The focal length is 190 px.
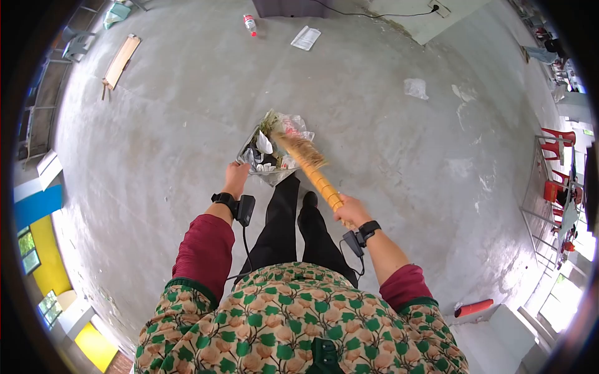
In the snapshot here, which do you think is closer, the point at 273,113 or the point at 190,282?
the point at 190,282

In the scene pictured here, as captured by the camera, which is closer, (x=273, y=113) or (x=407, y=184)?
(x=273, y=113)

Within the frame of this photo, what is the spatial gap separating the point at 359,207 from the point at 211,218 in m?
0.341

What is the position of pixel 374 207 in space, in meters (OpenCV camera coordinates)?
(0.446, 0.111, 1.210)

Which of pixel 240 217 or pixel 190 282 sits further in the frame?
pixel 240 217

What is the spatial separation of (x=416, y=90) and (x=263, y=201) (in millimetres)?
1206

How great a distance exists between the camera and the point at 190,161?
1102 millimetres

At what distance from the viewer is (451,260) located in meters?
1.306

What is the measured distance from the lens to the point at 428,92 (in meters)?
1.031

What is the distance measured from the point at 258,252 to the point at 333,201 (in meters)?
0.272

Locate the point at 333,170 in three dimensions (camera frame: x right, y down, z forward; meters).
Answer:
(0.157, -0.119, 1.145)

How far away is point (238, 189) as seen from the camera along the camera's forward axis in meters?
0.454

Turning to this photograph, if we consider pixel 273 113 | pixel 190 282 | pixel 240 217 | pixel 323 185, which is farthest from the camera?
pixel 273 113

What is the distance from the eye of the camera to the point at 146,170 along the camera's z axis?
1.112 meters

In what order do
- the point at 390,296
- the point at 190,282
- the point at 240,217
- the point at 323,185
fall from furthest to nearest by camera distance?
1. the point at 323,185
2. the point at 240,217
3. the point at 390,296
4. the point at 190,282

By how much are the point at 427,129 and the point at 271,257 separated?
4.200 feet

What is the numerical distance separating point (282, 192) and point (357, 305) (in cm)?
75.2

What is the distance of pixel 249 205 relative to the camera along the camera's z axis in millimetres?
422

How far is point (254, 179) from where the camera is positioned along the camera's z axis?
950 millimetres

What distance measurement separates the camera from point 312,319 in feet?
0.605

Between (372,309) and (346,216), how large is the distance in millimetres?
286

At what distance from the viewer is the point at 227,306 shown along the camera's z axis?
0.185 meters

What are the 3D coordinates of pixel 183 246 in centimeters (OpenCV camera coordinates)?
(-21.1, 9.5, 26.9)
